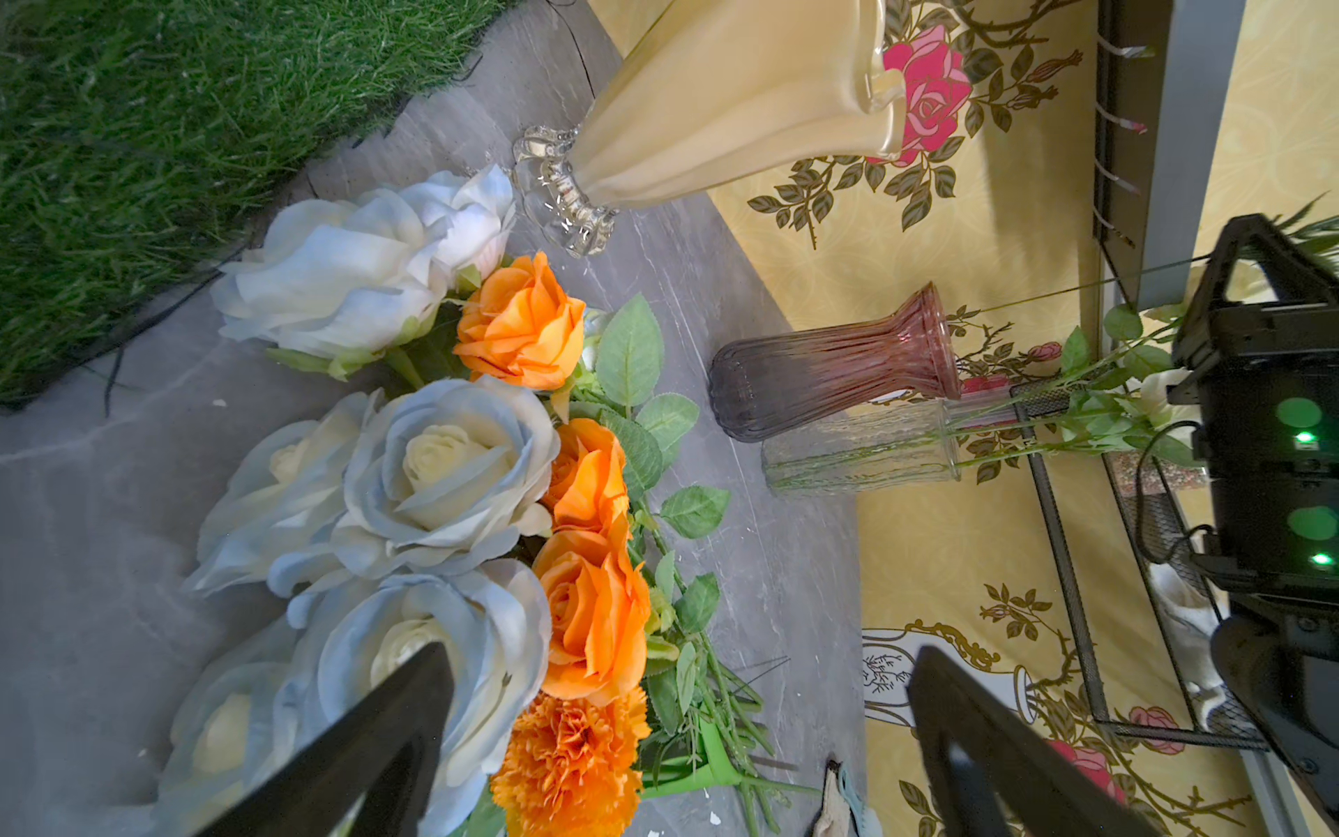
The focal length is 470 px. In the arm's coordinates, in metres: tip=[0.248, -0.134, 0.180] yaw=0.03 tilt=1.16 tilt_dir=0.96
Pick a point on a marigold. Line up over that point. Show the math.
Marigold: at (565, 782)
Where the gripper would land: (331, 632)
Error right in the picture ≈ 0.078 m
Error up in the picture ≈ -0.057 m
Picture right, in the arm's axes = (cos(yaw), sin(yaw)) = (cos(0.03), sin(0.03)) = (1.000, 0.030)
Picture up, in the arm's axes = (-sin(yaw), cos(yaw)) = (-0.030, 1.000)
Move = error right × picture right + error up × picture up = 0.078 × (1.000, 0.030) + (-0.057) × (-0.030, 1.000) = (0.080, -0.055) m
Target = tip + move = (0.248, -0.134) + (0.080, -0.055) = (0.328, -0.189) m
Length of the move = √(0.080² + (-0.055)²) = 0.097 m
Already lined up (within 0.02 m)? 0.097 ≥ 0.02, so no
